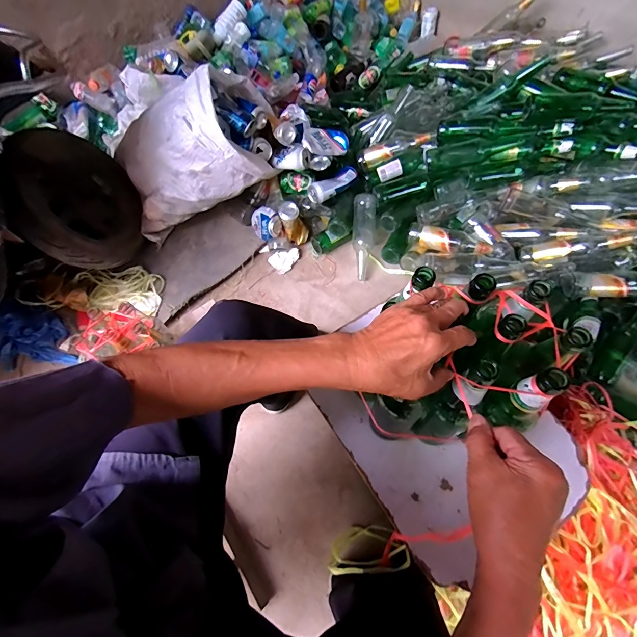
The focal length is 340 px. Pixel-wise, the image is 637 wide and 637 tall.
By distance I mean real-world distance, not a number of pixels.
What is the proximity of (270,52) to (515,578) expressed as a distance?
69.49 inches

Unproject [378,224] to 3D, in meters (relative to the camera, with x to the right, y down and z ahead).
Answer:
(0.194, -0.303, 1.091)

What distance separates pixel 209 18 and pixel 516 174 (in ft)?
4.695

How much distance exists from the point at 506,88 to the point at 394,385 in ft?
3.599

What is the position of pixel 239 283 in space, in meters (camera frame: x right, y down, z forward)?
(-0.245, -0.109, 1.049)

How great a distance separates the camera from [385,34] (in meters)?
1.519

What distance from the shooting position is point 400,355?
321mm

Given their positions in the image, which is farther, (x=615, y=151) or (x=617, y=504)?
(x=615, y=151)

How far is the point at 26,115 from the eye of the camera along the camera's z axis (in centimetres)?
113.9

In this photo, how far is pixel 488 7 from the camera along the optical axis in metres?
1.462

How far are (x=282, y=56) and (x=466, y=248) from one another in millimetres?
1146

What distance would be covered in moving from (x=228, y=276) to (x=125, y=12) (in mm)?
1069

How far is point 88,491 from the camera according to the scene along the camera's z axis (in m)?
0.406

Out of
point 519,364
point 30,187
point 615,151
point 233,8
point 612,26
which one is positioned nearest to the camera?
point 519,364

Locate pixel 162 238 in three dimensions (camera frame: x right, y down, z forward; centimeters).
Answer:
(-50.0, -25.5, 107.7)

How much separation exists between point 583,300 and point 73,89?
1.747 meters

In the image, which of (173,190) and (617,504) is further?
(173,190)

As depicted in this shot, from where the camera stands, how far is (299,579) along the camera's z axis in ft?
2.331

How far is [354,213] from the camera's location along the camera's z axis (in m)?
1.032

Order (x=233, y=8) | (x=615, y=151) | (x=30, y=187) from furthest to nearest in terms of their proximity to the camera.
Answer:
1. (x=233, y=8)
2. (x=615, y=151)
3. (x=30, y=187)

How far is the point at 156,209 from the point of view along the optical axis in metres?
1.002

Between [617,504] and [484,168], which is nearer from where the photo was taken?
[617,504]

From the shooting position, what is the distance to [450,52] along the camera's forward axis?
124.1 cm
